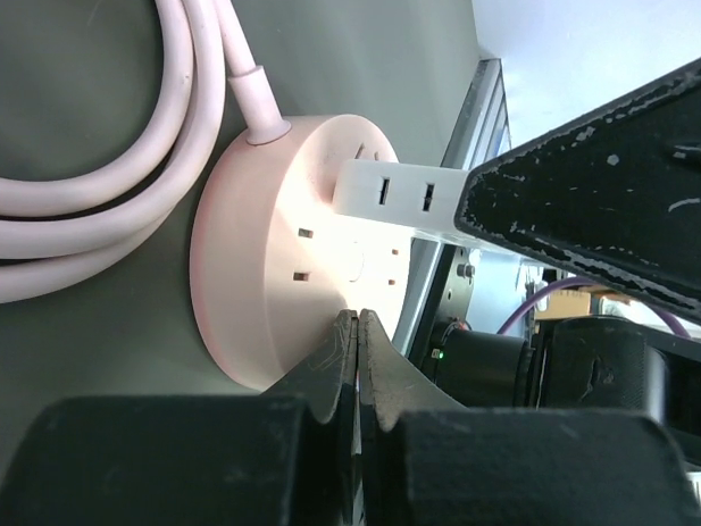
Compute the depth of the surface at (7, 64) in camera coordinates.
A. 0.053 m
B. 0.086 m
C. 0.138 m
B
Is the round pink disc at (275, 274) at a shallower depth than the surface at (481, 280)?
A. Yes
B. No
A
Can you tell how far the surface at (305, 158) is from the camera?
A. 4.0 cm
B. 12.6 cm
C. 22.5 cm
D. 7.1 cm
B
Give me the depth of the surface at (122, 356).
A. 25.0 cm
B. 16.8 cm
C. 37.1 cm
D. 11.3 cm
D
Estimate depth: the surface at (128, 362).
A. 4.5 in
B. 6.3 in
A
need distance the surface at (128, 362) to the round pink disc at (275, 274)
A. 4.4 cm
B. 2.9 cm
A
